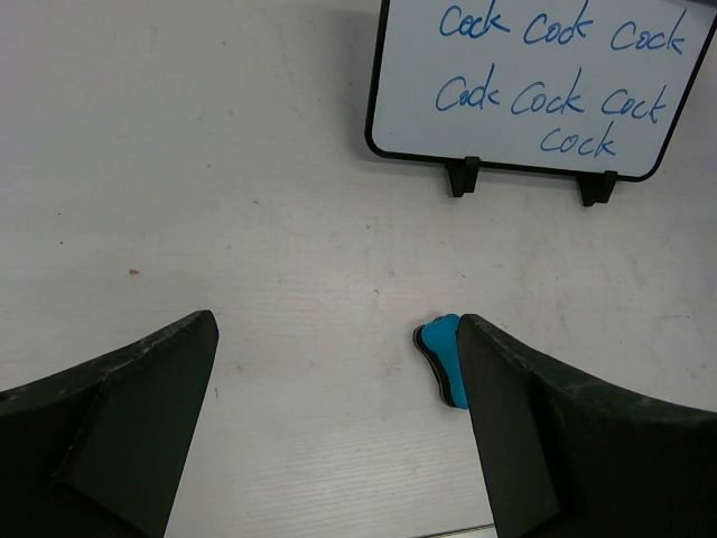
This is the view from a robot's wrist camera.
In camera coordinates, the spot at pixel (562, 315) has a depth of 40 cm.
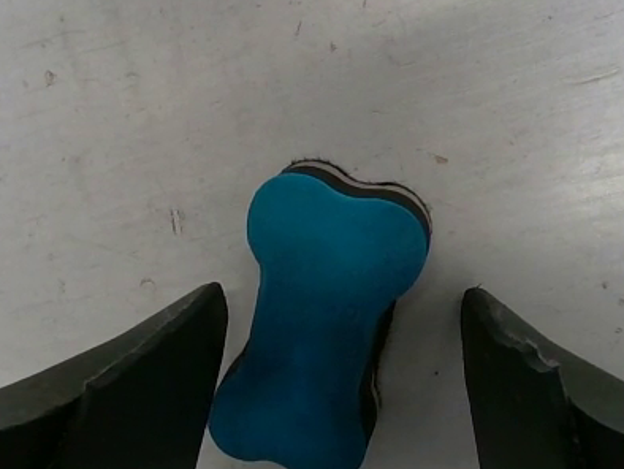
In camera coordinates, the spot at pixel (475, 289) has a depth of 14 cm.
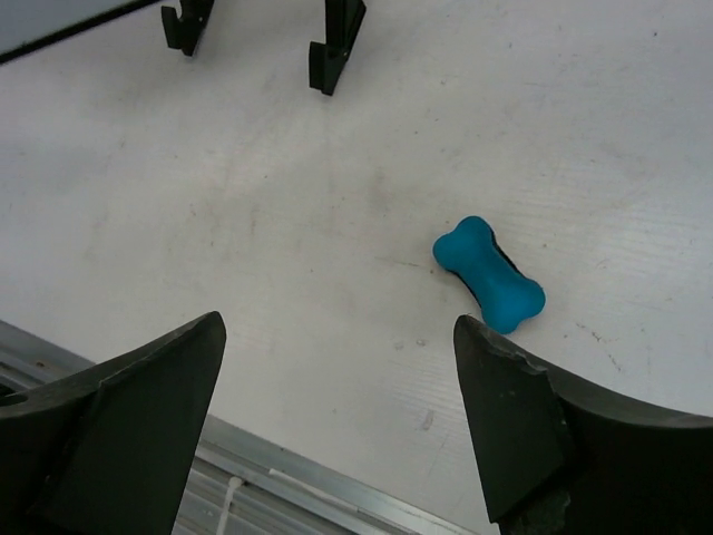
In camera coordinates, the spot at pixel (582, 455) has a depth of 7 cm.
